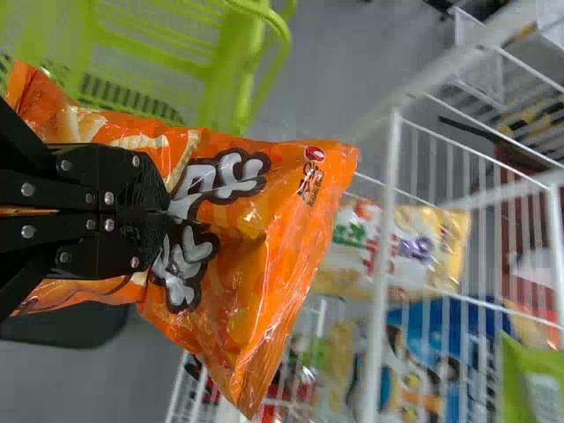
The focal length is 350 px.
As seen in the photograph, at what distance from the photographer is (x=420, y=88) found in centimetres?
32.4

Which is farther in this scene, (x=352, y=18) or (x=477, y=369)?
(x=352, y=18)

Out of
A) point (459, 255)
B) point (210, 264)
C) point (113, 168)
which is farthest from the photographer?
point (459, 255)

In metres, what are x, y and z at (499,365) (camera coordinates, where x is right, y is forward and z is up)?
(0.203, 0.328, -0.149)

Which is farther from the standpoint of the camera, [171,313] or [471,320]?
[471,320]

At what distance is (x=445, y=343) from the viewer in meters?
0.419

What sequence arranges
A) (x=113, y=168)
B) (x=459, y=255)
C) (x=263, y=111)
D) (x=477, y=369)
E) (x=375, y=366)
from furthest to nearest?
(x=263, y=111) > (x=459, y=255) > (x=477, y=369) > (x=375, y=366) > (x=113, y=168)

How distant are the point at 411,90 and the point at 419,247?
0.900 feet

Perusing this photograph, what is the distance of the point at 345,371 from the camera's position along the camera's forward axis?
1.597 ft

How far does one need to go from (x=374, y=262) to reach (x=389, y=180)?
0.230m

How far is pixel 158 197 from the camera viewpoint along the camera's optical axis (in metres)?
0.165

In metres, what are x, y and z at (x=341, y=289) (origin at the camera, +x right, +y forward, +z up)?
(0.085, 0.532, -0.123)

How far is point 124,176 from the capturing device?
0.142m

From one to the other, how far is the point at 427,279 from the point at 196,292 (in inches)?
16.44

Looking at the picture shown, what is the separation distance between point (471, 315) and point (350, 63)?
148.5 cm

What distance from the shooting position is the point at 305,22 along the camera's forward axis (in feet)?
5.248

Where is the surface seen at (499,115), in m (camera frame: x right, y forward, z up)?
(1.213, 1.958, 0.534)

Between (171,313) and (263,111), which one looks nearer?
(171,313)

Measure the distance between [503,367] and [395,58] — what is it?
1.772 meters

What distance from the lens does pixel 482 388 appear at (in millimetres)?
378

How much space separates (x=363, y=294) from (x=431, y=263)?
11.1 cm

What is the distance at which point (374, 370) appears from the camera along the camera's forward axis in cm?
27.5

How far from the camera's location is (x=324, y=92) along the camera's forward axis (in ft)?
5.044
